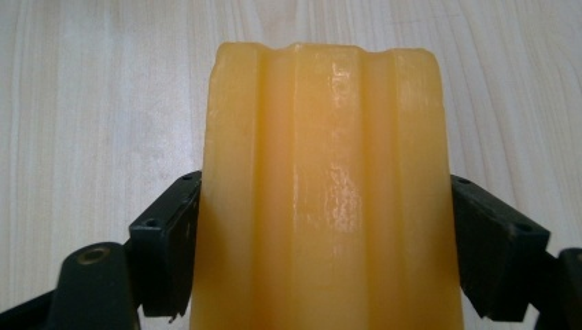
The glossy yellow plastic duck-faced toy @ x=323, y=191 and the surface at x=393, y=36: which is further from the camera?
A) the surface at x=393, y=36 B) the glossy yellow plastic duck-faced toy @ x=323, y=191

A

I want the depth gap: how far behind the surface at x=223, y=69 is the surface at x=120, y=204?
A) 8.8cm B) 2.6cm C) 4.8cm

A

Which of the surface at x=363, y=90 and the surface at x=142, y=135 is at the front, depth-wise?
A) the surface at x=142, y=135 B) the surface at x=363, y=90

B

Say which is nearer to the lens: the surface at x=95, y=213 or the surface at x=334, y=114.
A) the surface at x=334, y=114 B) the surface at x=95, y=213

A

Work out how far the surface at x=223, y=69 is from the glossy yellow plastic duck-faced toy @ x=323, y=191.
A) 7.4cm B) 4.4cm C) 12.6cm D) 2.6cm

B

